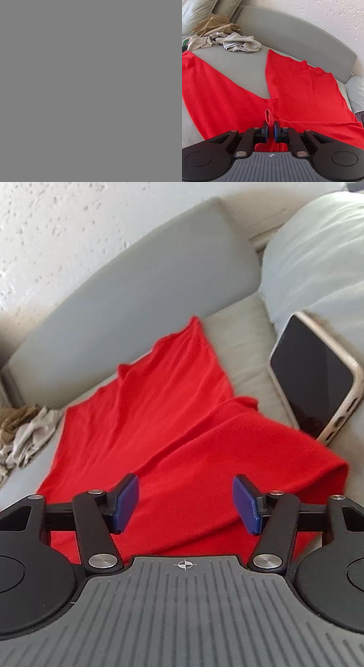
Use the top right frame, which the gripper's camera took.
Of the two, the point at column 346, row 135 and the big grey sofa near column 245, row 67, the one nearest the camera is the point at column 346, row 135.
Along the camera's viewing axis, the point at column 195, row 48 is three hundred thirty-two millimetres out.
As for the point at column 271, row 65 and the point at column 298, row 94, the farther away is the point at column 271, row 65.
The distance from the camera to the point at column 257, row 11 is five hundred forty millimetres.
